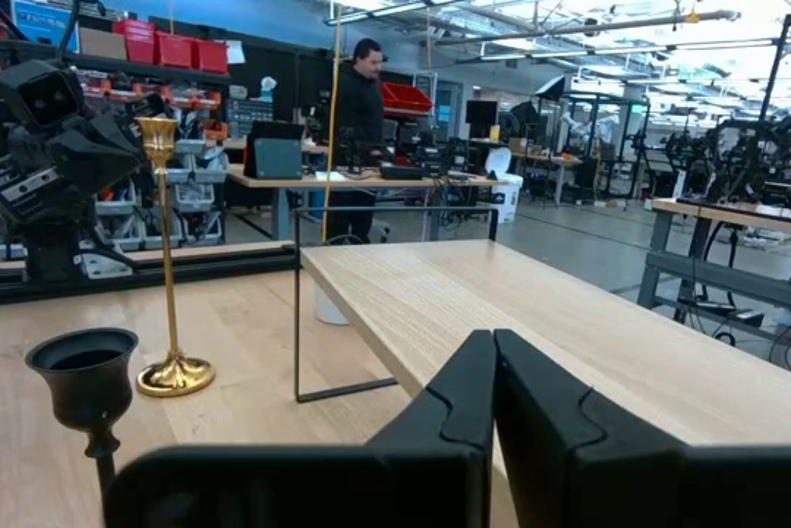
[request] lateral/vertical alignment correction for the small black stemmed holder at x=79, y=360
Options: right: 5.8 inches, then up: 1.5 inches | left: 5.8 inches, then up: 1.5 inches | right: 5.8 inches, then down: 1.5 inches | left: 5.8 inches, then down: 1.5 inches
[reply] left: 5.8 inches, then down: 1.5 inches
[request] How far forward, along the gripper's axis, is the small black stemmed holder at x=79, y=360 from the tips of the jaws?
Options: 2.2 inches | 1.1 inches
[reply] 2.2 inches
